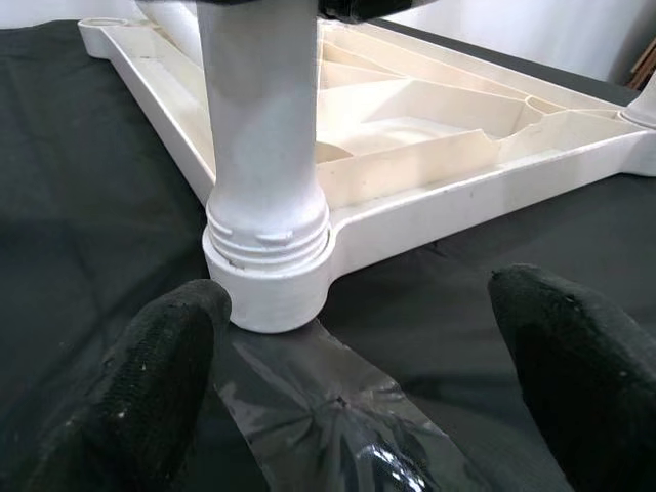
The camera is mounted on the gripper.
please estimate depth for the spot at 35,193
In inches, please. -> 9.8 in.
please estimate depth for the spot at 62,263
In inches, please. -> 7.9 in.
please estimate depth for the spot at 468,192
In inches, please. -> 8.6 in.
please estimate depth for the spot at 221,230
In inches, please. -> 6.1 in.
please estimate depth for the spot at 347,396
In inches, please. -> 6.2 in.
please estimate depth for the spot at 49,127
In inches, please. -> 12.7 in.
